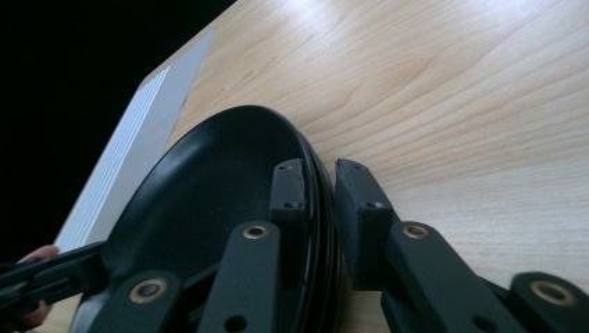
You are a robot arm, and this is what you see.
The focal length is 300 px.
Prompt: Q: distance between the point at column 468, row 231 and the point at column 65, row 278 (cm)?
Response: 25.1

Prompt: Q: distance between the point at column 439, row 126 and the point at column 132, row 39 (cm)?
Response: 148.6

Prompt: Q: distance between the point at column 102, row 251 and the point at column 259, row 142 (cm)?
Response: 15.5

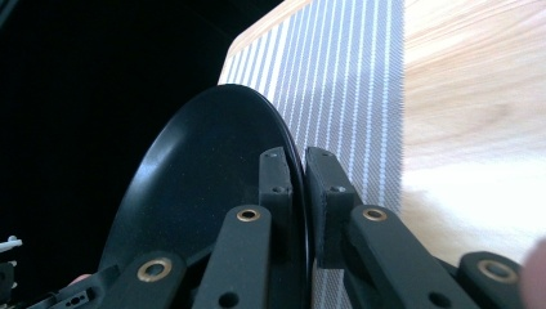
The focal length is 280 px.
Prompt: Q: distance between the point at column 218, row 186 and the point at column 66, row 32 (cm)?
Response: 101.2

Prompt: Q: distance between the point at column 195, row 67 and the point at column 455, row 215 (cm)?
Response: 115.2

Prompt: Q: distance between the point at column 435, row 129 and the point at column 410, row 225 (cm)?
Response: 6.2

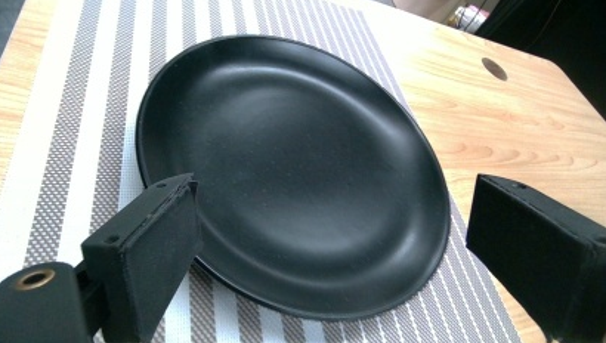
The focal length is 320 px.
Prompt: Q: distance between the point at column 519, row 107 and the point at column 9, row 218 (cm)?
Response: 54.0

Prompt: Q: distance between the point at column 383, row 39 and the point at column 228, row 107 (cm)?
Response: 25.0

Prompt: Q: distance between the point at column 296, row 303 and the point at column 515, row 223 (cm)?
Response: 10.9

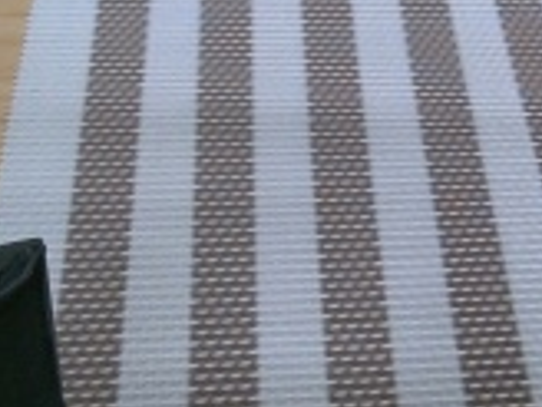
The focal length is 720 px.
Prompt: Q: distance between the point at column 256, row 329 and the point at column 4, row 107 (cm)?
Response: 7.1

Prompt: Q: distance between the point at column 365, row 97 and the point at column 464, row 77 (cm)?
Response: 2.3

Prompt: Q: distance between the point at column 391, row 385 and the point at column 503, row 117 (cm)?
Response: 6.4

